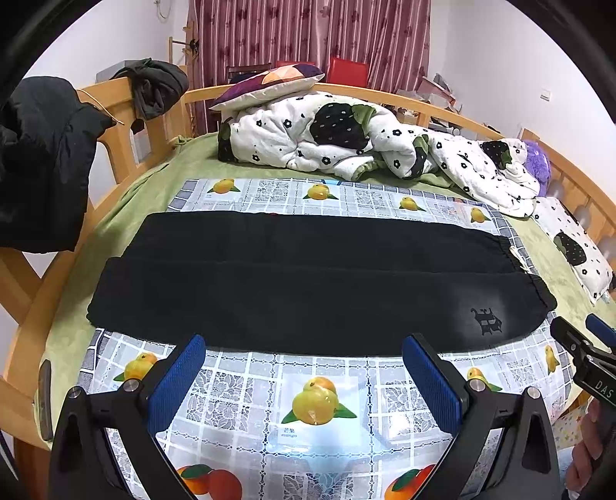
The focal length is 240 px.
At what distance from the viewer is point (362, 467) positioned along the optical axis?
191 millimetres

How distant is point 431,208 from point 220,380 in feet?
2.07

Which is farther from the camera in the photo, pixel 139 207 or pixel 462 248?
pixel 139 207

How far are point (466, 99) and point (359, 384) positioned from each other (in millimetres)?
2443

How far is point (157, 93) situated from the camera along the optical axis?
0.48 meters

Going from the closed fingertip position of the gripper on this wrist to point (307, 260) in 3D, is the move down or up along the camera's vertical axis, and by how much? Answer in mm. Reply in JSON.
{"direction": "up", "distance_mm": 47}

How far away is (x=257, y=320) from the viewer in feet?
1.02

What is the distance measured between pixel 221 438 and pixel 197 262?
0.28 meters

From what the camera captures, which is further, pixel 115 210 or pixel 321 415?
pixel 115 210

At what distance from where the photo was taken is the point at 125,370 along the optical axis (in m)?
0.24

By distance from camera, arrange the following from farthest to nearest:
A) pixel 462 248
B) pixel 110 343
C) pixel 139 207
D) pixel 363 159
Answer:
pixel 363 159 > pixel 139 207 > pixel 462 248 > pixel 110 343

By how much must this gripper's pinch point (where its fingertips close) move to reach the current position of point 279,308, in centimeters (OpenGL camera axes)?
(-3.2, -2.1, -18.9)

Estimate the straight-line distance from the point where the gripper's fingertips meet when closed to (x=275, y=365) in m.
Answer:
0.18

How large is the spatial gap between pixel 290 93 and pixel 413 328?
70.9cm

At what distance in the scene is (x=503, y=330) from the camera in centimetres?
29.3

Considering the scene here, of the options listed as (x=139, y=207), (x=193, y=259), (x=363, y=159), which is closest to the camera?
(x=193, y=259)

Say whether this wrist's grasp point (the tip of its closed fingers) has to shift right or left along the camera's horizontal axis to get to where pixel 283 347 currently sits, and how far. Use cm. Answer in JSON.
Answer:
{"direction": "left", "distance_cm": 2.6}

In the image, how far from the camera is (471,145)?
0.84m

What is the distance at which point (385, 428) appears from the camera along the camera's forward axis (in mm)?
226

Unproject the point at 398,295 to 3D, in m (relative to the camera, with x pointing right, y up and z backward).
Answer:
(0.144, -0.042, -0.339)

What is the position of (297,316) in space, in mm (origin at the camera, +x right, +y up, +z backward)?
(-9, -66, -316)

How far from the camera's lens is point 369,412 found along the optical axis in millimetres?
242

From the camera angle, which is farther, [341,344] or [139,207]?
[139,207]

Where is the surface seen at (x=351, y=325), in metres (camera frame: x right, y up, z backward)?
(0.066, -0.079, -0.313)

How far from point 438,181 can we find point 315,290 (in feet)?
2.21

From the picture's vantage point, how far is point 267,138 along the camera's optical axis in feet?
2.02

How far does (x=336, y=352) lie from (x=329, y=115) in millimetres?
611
